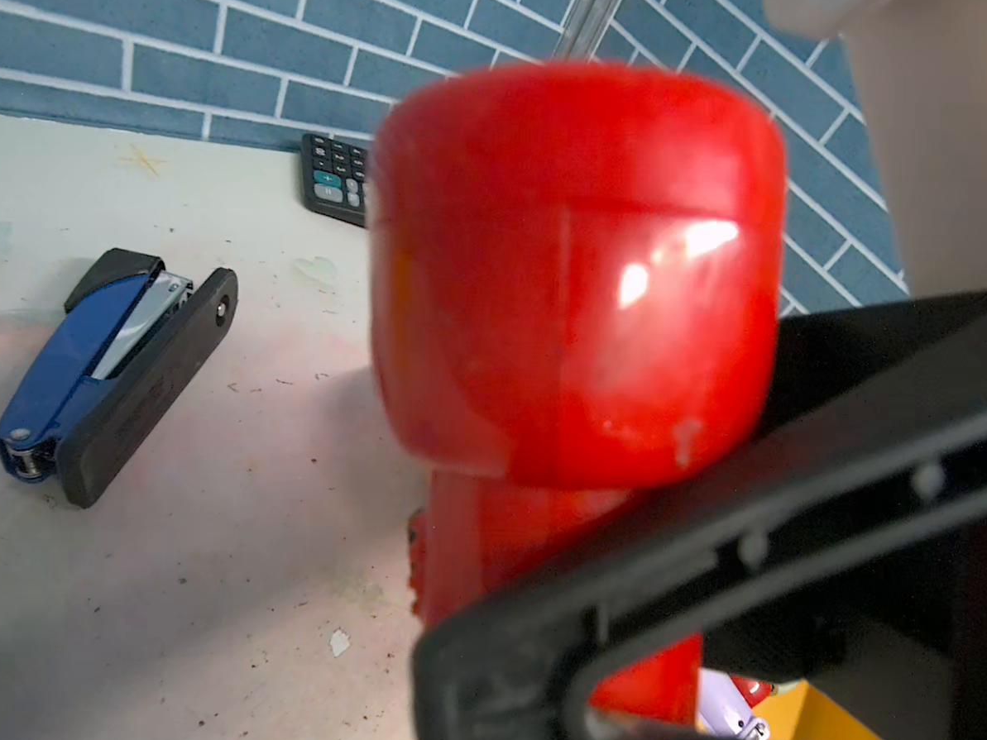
- How much does the blue-and-black stapler seen at <132, 342> measure along its longest side?
- I make the blue-and-black stapler seen at <132, 342> about 12.2 cm.
- I'd like the distance from the camera to the blue-and-black stapler seen at <132, 342>.
- 27.0 cm, roughly.
